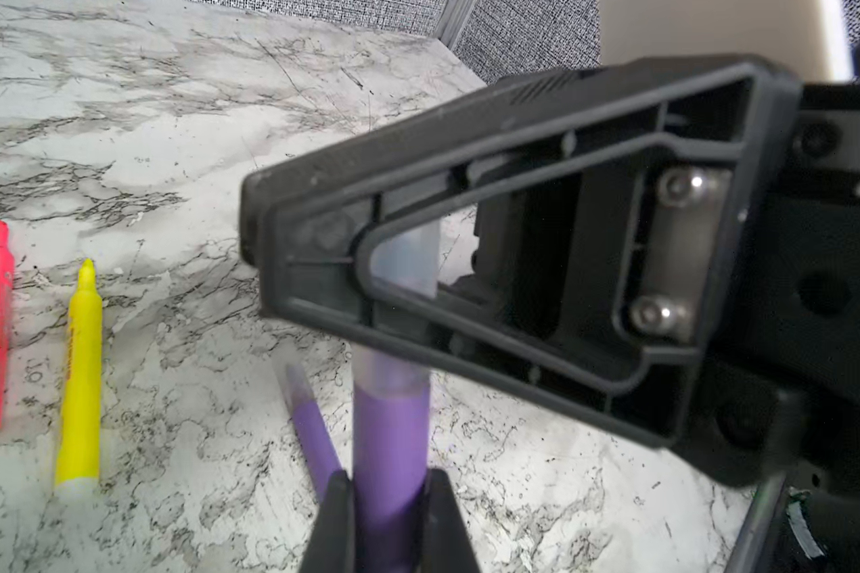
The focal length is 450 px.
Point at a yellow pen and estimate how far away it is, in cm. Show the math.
Position in the image: (80, 403)
Endpoints: (74, 499), (93, 265)
Size in pixels = √((93 - 74)² + (499 - 265)²) = 235 px
Actual size ≈ 11.2 cm
Depth = focal length × actual size / size in pixels = 450 × 11.2 / 235 = 21.4 cm
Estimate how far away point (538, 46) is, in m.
0.76
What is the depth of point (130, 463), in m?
0.21
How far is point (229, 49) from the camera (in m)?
0.50
